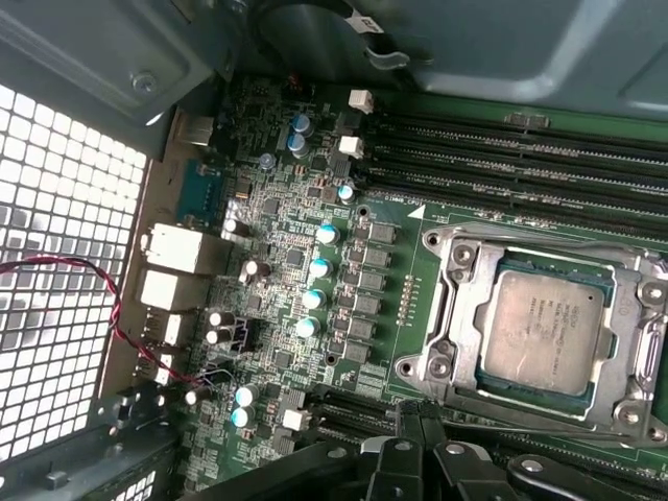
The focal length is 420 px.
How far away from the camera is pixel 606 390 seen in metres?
0.151

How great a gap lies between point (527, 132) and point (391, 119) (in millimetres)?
56

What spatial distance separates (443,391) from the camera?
0.551 ft

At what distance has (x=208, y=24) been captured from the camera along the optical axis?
0.140 m

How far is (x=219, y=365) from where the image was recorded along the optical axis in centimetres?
18.1

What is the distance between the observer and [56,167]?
128 mm

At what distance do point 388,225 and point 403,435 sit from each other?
85 millimetres

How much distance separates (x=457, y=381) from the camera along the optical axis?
163 mm

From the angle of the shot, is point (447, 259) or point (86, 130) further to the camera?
point (447, 259)

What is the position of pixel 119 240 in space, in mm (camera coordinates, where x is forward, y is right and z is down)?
(160, -83, -7)

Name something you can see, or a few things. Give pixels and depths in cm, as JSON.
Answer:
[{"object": "motherboard", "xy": [282, 271], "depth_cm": 18.9}, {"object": "perforated metal grille", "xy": [65, 193], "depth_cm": 13.3}, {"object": "cpu cover", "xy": [445, 273], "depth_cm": 16.8}]

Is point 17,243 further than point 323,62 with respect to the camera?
No

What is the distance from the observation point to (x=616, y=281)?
0.503ft

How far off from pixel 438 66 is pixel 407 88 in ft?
0.060

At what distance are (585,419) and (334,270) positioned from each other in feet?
0.368

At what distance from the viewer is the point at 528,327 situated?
158 mm

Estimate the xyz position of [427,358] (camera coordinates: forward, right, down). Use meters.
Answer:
(0.168, 0.039, 0.041)
